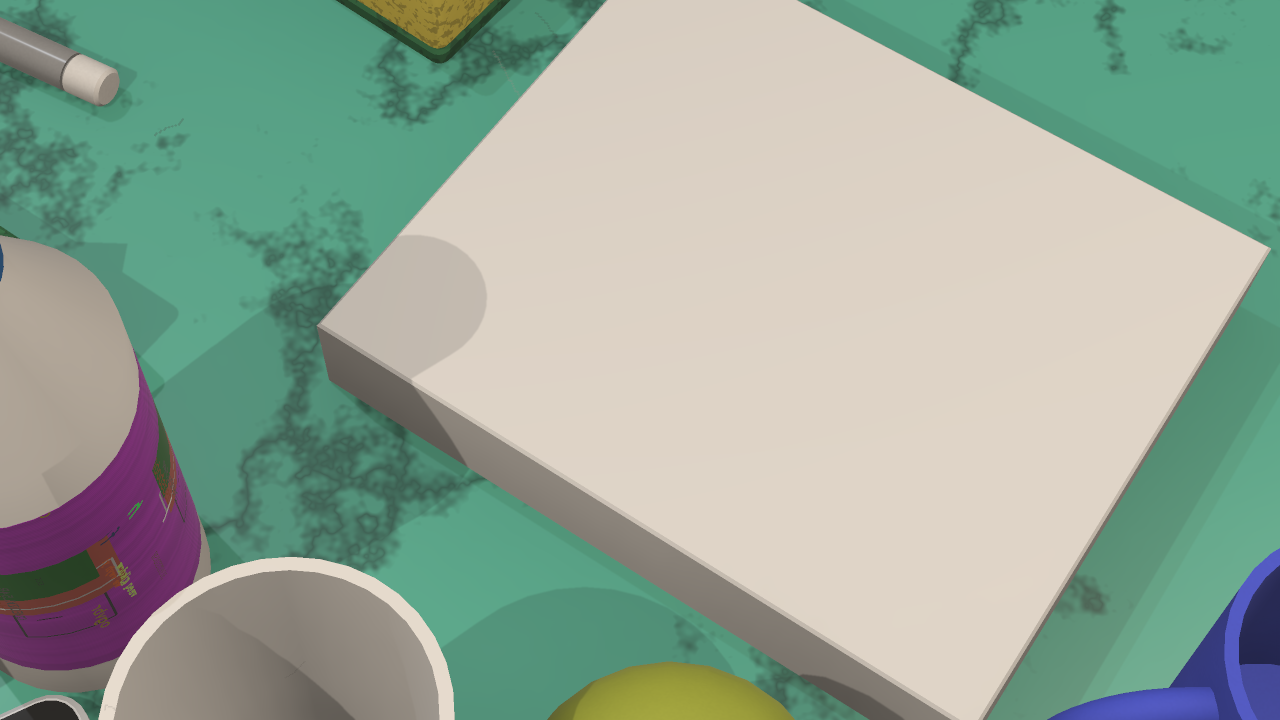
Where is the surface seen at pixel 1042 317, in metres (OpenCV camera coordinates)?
(0.104, -0.011, 0.512)

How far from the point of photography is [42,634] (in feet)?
1.49

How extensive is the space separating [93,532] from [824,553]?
0.558 feet

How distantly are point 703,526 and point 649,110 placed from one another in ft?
0.41

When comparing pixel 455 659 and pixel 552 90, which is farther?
pixel 552 90

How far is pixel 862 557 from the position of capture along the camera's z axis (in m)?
0.48

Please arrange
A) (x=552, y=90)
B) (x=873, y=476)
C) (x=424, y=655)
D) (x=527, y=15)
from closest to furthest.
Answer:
(x=424, y=655) < (x=873, y=476) < (x=552, y=90) < (x=527, y=15)

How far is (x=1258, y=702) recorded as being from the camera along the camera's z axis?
48.8 cm

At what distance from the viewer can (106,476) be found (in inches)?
16.34

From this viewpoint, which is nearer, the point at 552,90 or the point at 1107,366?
the point at 1107,366

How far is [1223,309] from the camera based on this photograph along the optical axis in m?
0.51

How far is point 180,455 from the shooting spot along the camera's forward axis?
519mm

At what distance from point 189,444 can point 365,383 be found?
50mm

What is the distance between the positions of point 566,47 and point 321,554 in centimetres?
15.7

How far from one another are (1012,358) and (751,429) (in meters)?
0.07

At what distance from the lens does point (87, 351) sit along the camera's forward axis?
39.9 cm

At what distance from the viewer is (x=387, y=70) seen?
1.917 feet

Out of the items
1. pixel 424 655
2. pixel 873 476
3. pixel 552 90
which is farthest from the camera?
pixel 552 90

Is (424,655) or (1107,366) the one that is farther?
(1107,366)

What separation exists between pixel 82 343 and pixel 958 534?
0.21 metres

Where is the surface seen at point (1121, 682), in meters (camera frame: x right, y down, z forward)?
(0.120, 0.080, 0.494)

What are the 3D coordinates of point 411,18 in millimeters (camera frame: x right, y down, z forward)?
(-66, -99, 574)

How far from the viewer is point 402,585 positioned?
0.50 meters
